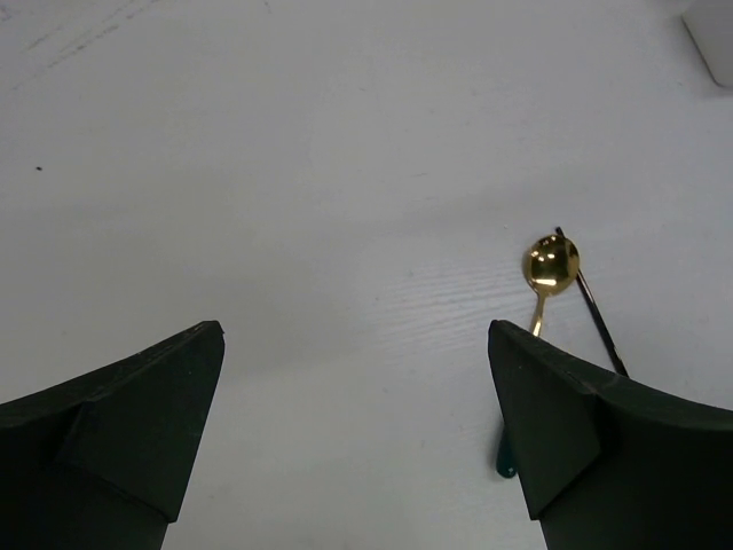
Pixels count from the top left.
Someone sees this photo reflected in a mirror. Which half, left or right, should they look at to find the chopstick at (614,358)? left
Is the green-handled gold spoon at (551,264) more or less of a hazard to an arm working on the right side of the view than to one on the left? more
